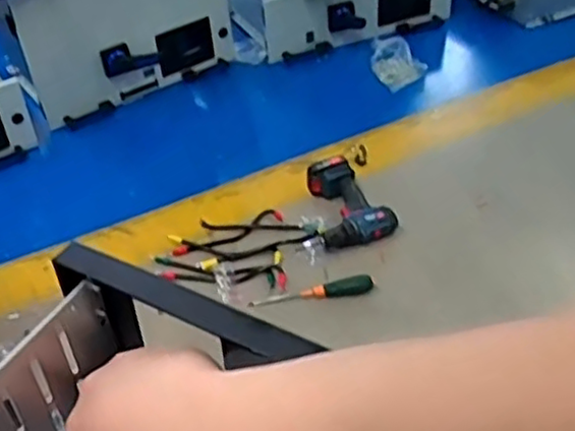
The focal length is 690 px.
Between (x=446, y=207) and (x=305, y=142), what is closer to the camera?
(x=446, y=207)

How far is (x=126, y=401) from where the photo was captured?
364mm

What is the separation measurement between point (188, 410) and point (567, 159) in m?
1.581

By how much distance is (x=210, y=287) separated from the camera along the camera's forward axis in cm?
131.3

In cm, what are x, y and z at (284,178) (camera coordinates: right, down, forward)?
(-0.8, -8.2, 152.1)

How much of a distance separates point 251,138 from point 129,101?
393mm

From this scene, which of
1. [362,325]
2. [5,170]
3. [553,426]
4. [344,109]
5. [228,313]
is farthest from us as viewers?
[344,109]

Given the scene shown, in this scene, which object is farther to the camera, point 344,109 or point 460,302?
point 344,109

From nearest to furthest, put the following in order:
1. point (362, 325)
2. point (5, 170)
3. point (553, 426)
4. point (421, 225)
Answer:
1. point (553, 426)
2. point (362, 325)
3. point (421, 225)
4. point (5, 170)

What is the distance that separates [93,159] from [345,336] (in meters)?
0.916

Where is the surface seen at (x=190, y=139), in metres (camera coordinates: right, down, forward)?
(-0.245, -0.192, 1.728)

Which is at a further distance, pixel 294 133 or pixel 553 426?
pixel 294 133

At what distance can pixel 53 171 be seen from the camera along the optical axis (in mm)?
1735

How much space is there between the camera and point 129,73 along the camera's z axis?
178.3 cm

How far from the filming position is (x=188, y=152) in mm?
1719

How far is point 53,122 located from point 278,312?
34.61 inches

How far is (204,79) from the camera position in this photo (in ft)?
6.368

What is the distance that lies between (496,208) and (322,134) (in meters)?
0.660

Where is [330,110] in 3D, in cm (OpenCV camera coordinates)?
(11.5, -28.8, 189.4)

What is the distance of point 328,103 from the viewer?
189.2 centimetres

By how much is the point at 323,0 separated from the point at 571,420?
1.725 meters

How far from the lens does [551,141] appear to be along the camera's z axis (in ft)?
5.711

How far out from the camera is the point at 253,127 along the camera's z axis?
165.1cm
